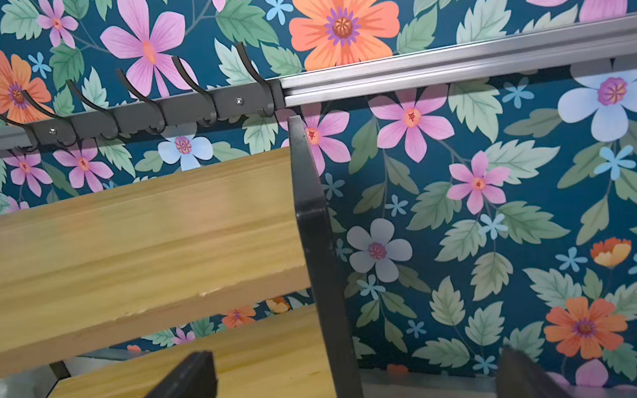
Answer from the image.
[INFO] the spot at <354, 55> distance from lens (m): 0.359
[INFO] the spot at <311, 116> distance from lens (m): 0.407
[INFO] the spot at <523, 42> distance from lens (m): 0.279
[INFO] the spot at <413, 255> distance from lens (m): 0.437
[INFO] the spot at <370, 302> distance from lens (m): 0.487
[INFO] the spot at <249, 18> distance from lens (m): 0.376
